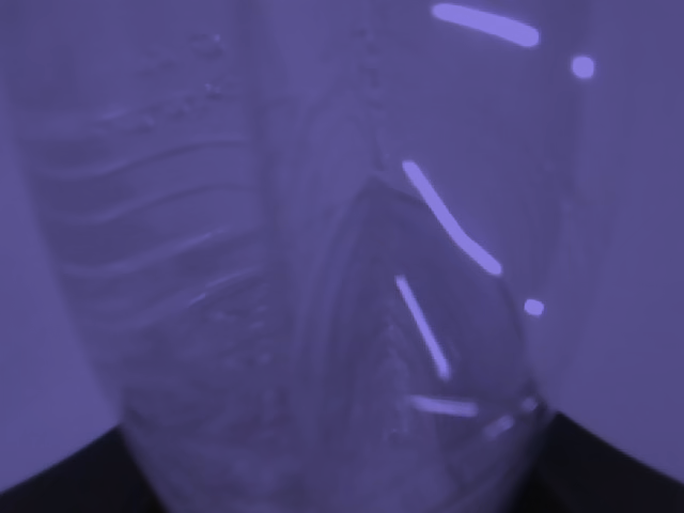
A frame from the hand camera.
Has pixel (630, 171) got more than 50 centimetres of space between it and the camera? no
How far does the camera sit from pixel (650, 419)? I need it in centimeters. 29.1
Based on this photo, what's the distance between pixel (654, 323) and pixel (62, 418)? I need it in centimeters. 35.8
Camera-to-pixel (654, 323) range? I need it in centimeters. 30.3
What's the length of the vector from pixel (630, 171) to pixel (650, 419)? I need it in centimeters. 14.7
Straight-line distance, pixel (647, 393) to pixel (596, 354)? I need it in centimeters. 3.2
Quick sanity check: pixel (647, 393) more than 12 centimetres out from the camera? yes
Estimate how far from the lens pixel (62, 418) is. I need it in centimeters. 32.6
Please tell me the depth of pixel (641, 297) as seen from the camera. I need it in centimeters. 30.9
